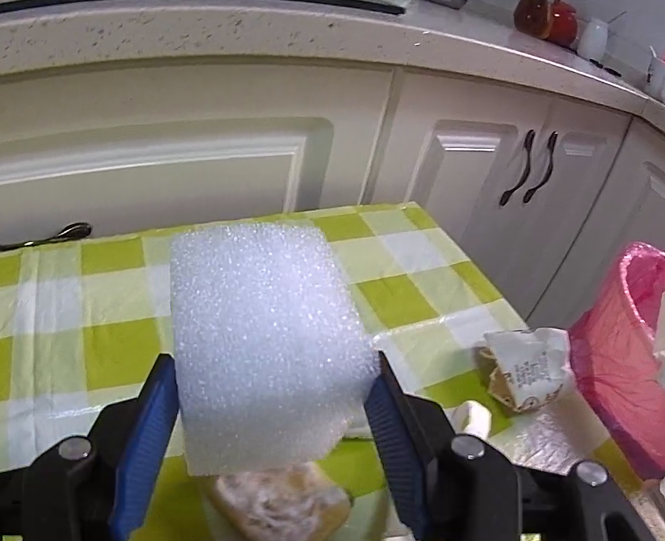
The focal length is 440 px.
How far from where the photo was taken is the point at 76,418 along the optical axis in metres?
0.228

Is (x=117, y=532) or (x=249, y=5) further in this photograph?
(x=249, y=5)

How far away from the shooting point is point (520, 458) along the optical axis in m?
0.276

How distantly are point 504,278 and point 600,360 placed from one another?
1.609ft

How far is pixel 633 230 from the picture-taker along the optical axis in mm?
728

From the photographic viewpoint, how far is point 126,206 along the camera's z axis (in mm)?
376

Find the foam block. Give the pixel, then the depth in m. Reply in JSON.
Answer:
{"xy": [266, 343], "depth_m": 0.110}

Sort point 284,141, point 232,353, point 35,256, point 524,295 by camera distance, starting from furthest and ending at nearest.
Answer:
point 524,295, point 284,141, point 35,256, point 232,353

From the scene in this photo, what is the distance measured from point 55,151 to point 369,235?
1.006ft

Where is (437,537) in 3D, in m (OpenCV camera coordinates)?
(0.020, 0.048, 0.067)

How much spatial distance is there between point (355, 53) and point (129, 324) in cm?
28.7

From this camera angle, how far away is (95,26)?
237 mm

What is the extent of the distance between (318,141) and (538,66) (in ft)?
0.949

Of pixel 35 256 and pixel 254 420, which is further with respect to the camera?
pixel 35 256

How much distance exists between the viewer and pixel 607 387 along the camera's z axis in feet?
1.099

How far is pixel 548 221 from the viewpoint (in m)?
0.763

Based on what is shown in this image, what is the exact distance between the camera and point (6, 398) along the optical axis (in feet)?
0.720

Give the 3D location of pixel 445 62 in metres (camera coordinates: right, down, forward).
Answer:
(0.117, -0.202, 0.391)
